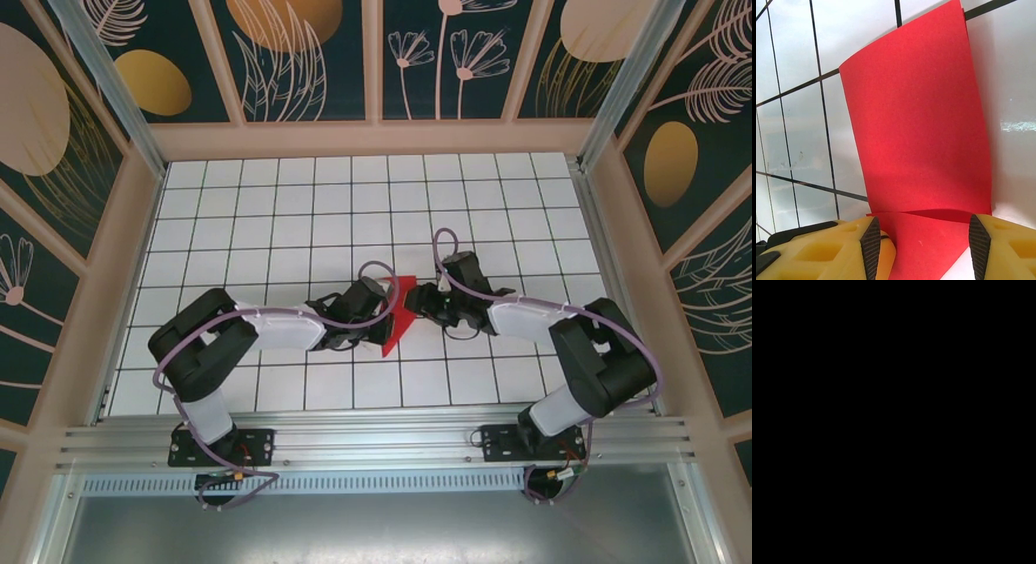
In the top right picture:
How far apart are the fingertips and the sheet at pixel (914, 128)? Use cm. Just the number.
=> 5.5
